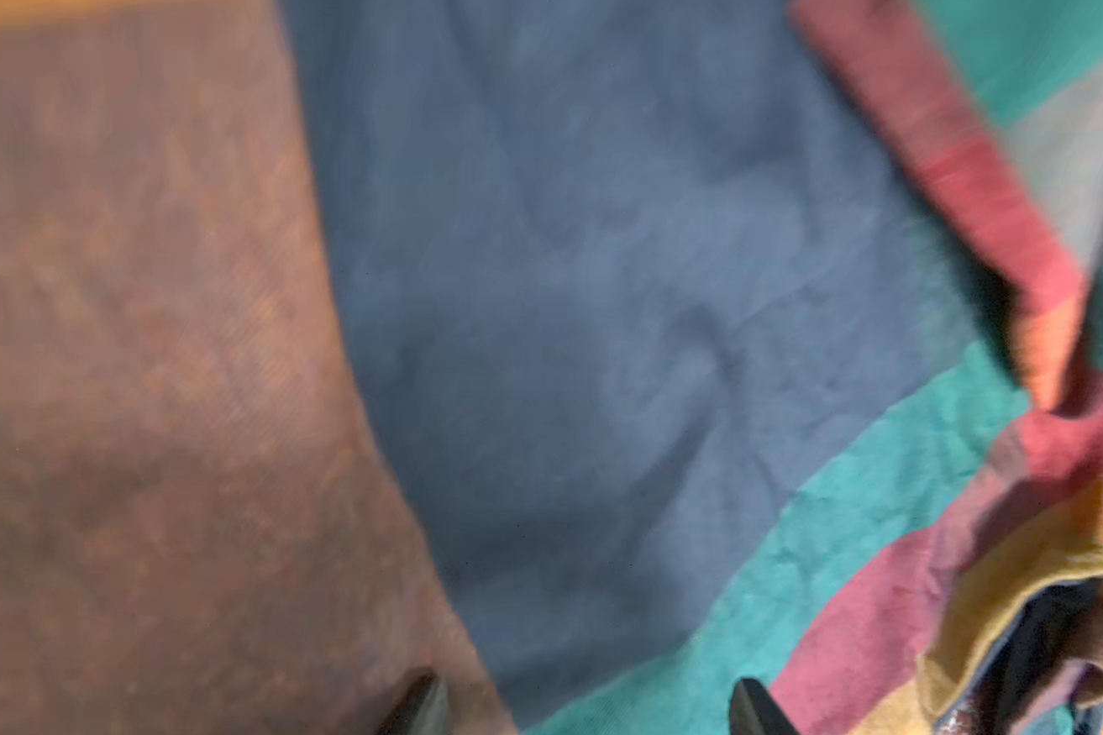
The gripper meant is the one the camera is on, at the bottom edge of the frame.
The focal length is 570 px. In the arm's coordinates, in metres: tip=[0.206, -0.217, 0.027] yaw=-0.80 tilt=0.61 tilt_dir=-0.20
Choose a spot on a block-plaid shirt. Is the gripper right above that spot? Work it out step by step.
Block-plaid shirt: pixel (590, 689)
Where the gripper would land: (548, 672)
Error right in the picture: about 0.009 m
Error up in the picture: about -0.006 m
Picture right, in the arm's axes = (cos(yaw), sin(yaw)) = (cos(-0.80), sin(-0.80)) = (0.697, -0.717)
Picture up, in the arm's axes = (-sin(yaw), cos(yaw)) = (0.717, 0.697)
Move = error right * picture right + error up * picture up = 0.009 * (0.697, -0.717) + (-0.006) * (0.717, 0.697) = (0.002, -0.011) m
New position = tip + move = (0.206, -0.217) + (0.002, -0.011) = (0.208, -0.228) m
Distance to move = sqrt(0.002^2 + (-0.011)^2) = 0.011 m
Lined up (within 0.02 m)? 0.011 < 0.02, so yes
